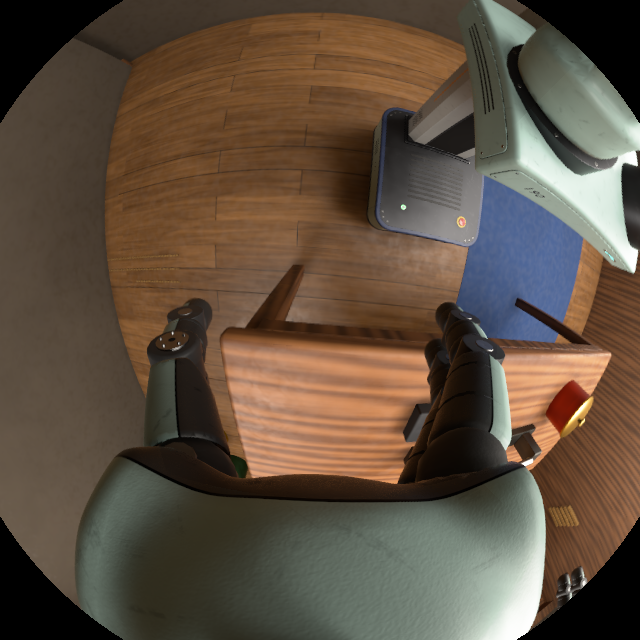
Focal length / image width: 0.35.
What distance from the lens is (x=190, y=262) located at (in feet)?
3.633

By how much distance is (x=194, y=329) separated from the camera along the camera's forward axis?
108 millimetres

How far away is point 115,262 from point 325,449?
5.663 feet

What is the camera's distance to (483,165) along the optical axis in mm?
162

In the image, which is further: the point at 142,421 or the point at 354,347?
the point at 142,421

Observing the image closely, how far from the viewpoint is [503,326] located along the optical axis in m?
1.212

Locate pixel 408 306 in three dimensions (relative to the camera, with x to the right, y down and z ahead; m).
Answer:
(0.489, -0.075, 1.185)

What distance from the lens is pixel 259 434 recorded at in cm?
48.2

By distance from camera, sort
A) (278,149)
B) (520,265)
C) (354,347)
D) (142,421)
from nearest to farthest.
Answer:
1. (354,347)
2. (278,149)
3. (520,265)
4. (142,421)

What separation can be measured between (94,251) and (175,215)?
0.736 meters

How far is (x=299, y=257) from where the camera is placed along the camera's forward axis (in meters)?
1.096

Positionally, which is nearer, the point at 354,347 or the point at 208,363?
the point at 354,347

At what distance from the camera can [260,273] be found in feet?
3.716

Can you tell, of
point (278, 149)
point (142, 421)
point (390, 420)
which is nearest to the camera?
point (390, 420)

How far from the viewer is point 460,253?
1.047 metres

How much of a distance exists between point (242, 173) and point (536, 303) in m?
2.093

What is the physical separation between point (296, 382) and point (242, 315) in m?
0.925

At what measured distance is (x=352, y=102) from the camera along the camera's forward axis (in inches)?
29.40

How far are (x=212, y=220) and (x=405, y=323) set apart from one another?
1.201 meters

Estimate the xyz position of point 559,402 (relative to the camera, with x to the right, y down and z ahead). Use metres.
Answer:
(0.828, 0.285, 0.425)

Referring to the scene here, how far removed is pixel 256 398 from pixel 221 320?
948 millimetres

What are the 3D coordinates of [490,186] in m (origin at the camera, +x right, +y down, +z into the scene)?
(0.966, -0.756, 0.864)
